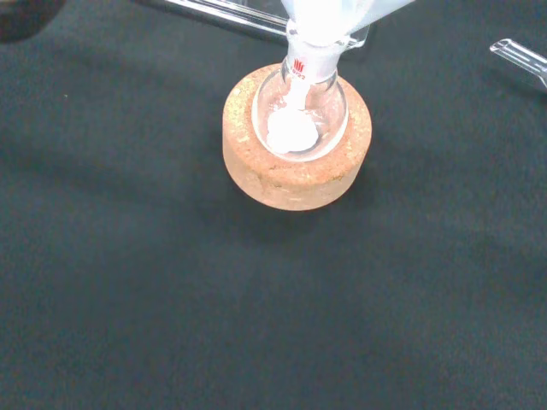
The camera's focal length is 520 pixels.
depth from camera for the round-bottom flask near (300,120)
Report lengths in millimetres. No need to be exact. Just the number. 255
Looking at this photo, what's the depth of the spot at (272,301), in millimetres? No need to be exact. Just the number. 255
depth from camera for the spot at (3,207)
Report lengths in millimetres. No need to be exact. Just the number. 263
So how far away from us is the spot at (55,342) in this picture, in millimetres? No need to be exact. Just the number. 236
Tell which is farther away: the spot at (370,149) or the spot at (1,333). spot at (370,149)
